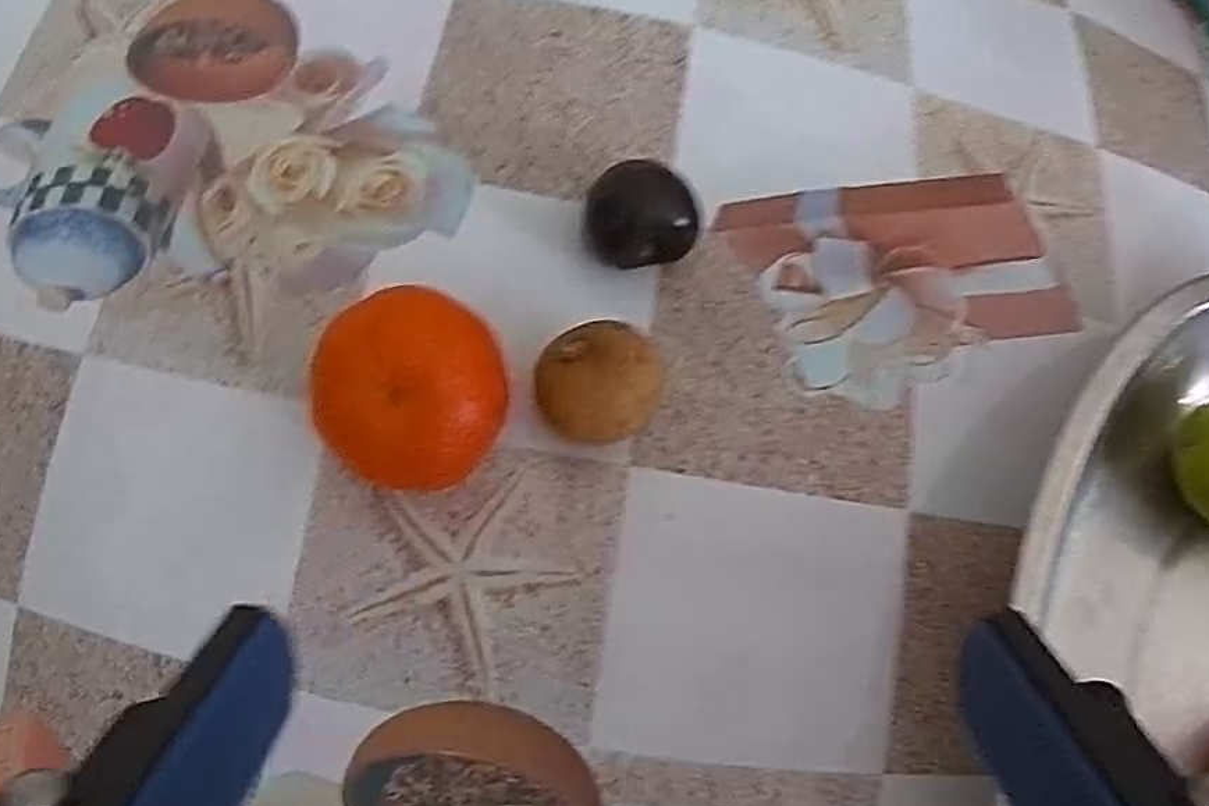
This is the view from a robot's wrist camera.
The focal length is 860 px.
Turning the image 90 degrees clockwise, in which half would the bowl at pixel <1133, 641> land, bottom or top?
a: top
b: bottom
-> b: bottom
Scanning the photo bottom row first and moving up, which gets encountered earlier, the brown fruit at pixel <597, 382> or the dark plum?
a: the brown fruit
b: the dark plum
-> a: the brown fruit
If the gripper ignored the item closer to the image's bottom edge, which of the dark plum or the brown fruit at pixel <597, 382> would it pick?
a: the dark plum
b: the brown fruit
-> a: the dark plum
